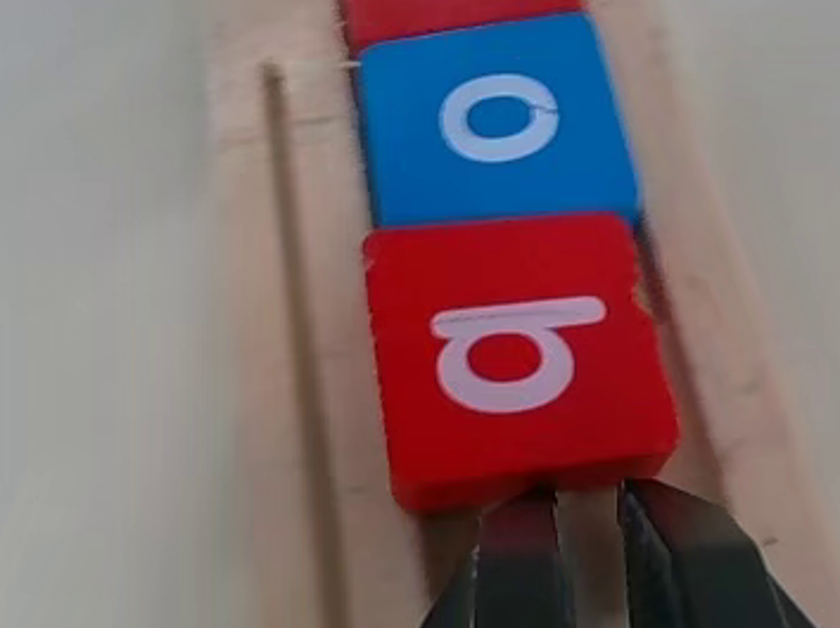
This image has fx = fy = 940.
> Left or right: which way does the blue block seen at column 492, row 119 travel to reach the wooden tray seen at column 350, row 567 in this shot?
Left
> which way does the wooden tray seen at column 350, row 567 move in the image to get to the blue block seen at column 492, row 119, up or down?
Up
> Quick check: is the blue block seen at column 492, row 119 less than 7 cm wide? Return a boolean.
True
